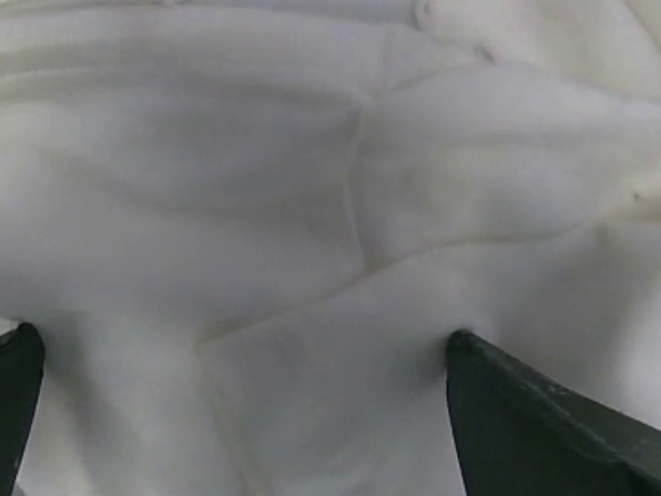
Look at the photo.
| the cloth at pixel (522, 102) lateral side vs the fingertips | right |
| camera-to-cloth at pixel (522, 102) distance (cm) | 13.2 |
